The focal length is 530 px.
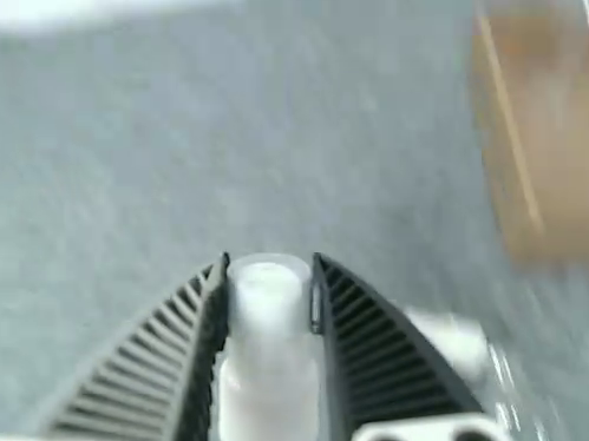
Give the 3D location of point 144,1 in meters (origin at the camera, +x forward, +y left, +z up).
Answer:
(0.451, 0.127, 0.186)

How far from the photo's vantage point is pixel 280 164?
1.239ft

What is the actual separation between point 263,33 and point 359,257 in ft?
0.72

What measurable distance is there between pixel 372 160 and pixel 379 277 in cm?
8.8

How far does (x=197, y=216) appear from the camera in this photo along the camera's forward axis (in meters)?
0.36

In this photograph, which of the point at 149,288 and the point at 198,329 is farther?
the point at 149,288

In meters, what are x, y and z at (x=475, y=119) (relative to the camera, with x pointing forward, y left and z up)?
(0.359, -0.123, 0.069)

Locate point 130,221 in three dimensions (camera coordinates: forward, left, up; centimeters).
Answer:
(36.9, 11.3, 0.0)

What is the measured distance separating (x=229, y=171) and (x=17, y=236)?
0.505ft

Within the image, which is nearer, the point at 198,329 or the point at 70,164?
the point at 198,329

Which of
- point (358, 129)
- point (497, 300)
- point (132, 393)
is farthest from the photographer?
point (358, 129)

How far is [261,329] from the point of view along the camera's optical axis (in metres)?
0.13

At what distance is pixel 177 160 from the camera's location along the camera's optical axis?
0.39 metres

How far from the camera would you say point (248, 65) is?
0.43m

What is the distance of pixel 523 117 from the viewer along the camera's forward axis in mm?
372

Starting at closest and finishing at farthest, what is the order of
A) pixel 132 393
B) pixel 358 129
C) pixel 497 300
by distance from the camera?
pixel 132 393, pixel 497 300, pixel 358 129

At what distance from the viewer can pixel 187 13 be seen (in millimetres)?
464

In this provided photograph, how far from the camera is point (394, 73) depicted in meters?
0.41

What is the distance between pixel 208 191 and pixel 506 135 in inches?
7.77

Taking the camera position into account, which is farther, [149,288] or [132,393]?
[149,288]

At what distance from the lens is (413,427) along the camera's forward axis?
0.08 metres

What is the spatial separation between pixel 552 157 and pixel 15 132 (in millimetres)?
398

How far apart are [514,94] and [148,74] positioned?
0.28 m
